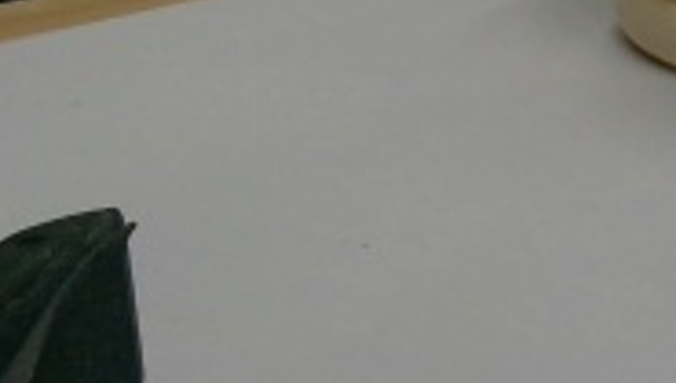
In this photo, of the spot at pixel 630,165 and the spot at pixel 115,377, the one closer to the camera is the spot at pixel 115,377.
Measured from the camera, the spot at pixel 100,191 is 29 centimetres away.
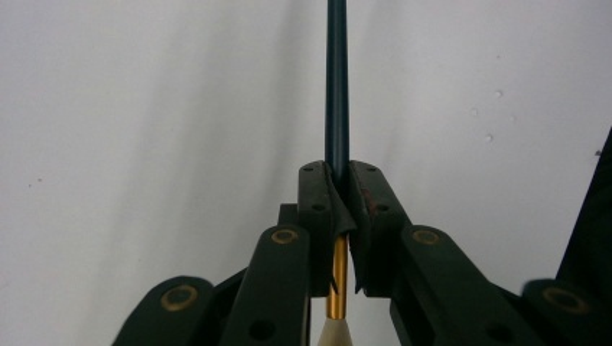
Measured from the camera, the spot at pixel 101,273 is 18 centimetres away.
